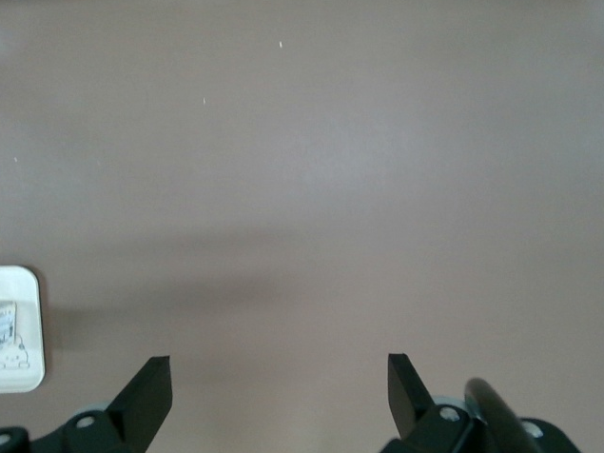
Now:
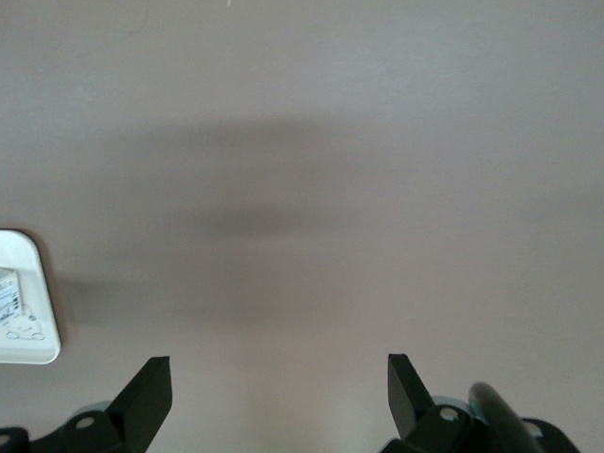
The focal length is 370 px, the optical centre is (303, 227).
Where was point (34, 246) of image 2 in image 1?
[36, 280]
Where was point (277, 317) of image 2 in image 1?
[238, 331]
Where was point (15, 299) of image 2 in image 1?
[11, 327]
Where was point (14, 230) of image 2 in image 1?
[19, 266]
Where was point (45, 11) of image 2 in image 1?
[73, 106]
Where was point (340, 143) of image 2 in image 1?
[281, 191]
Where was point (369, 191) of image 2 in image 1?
[304, 225]
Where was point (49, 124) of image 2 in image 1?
[64, 182]
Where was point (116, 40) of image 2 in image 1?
[123, 124]
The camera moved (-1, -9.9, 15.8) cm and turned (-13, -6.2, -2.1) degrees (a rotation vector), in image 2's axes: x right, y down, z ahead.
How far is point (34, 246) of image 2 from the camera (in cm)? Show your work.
Match in image 1: (36, 280)
Lens distortion: small
With the camera's turn undone = (36, 280) rotated by (13, 6.2, 2.1) degrees = (93, 186)
Shift in y = 186 - 246 = -60 px
Pixels from centre = 186 - 227 = -41 px
Depth = (focal length * move down - pixels from centre * move ahead) / shift = (370 * (-9.9) - (-41) * 15.8) / (-60) = (-3663 - (-647.8)) / (-60) = -3015.2 / (-60) = 50.3 cm
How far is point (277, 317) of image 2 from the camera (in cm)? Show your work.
Match in image 1: (238, 331)
Lens distortion: small
With the camera's turn undone = (238, 331) rotated by (13, 6.2, 2.1) degrees = (278, 242)
Shift in y = 242 - 317 = -75 px
Pixels from centre = 242 - 227 = 15 px
Depth = (focal length * move down - pixels from centre * move ahead) / shift = (370 * (-9.9) - 15 * 15.8) / (-75) = (-3663 - 237) / (-75) = -3900 / (-75) = 52.0 cm
